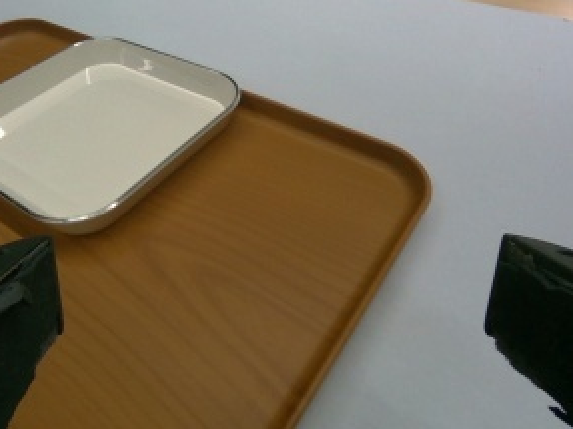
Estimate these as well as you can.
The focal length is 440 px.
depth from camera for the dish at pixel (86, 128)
approx. 27.1 centimeters
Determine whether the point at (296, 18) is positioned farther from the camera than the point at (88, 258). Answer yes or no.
yes
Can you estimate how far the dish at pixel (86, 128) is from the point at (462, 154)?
approx. 23.3 centimeters
